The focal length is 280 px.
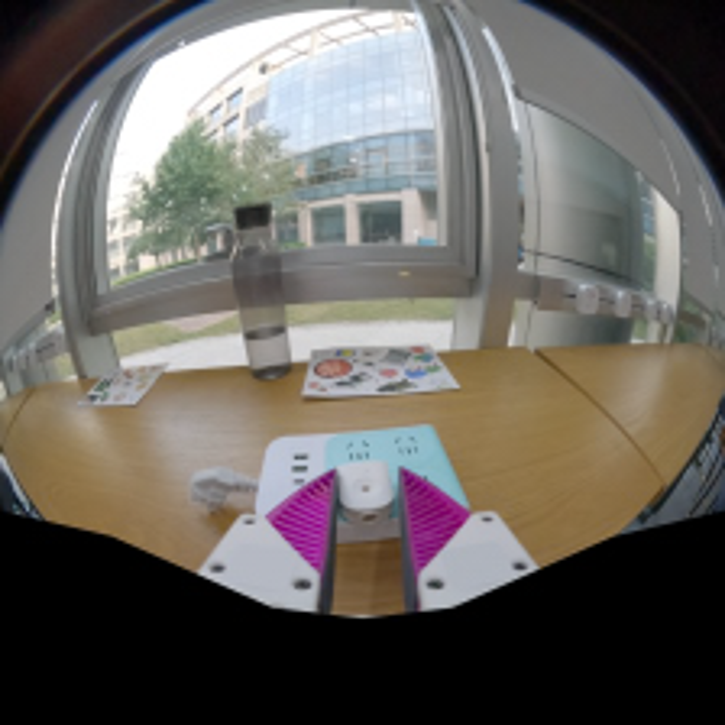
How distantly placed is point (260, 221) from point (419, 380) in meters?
0.306

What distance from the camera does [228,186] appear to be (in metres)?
0.417

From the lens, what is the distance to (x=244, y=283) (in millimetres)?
343

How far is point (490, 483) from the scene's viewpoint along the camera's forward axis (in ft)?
0.725

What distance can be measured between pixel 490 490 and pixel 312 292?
402 millimetres

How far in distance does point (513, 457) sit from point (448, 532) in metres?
0.198

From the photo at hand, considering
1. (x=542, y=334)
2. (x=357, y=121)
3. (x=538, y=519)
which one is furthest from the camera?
(x=542, y=334)

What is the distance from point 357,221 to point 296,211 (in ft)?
0.379

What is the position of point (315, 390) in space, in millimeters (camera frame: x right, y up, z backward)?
(-63, -38, -373)

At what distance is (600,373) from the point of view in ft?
1.233

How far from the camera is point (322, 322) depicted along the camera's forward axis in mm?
572

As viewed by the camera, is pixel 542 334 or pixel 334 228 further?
pixel 542 334

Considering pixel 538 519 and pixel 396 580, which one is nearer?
pixel 396 580

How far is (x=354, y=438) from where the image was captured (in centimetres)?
24.5

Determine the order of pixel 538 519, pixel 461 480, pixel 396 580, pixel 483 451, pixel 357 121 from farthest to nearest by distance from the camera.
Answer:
pixel 357 121, pixel 483 451, pixel 461 480, pixel 538 519, pixel 396 580

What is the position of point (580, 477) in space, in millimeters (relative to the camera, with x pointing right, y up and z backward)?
(220, -117, -201)

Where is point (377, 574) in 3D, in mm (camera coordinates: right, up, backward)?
(10, -147, -154)

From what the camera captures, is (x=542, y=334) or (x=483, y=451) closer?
(x=483, y=451)

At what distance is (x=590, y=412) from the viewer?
289 millimetres

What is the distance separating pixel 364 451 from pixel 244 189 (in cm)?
49.8

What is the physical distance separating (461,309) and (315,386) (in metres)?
0.344

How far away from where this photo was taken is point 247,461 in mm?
258

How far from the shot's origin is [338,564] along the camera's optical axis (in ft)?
0.530
